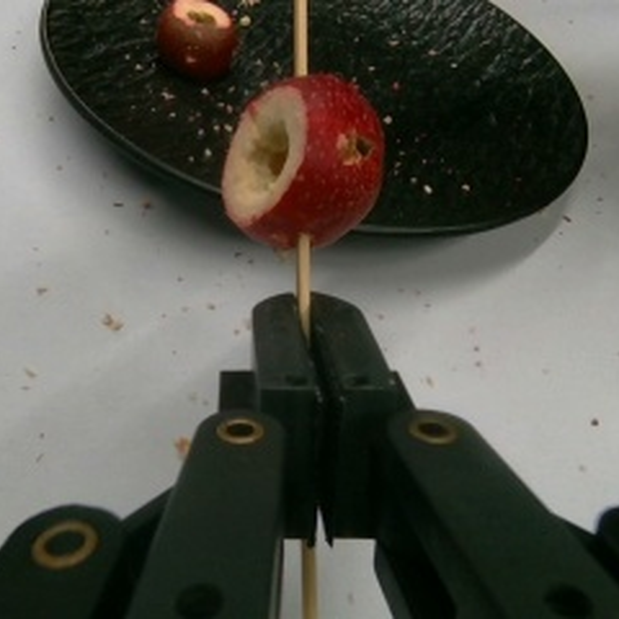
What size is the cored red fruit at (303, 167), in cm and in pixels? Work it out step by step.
Physical size ≈ 2.3 cm
Edge pixels: (303, 78), (303, 233)
Apparent size = 233 - 78 = 155 px
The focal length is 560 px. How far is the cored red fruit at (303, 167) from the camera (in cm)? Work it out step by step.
Distance = focal length · physical size / apparent size = 560 · 2.3 / 155 = 8.3 cm
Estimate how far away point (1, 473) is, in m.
0.123
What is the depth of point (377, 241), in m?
0.186
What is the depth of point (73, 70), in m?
0.180
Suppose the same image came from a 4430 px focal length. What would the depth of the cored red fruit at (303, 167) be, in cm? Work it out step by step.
Distance = focal length · physical size / apparent size = 4430 · 2.3 / 155 = 65.7 cm
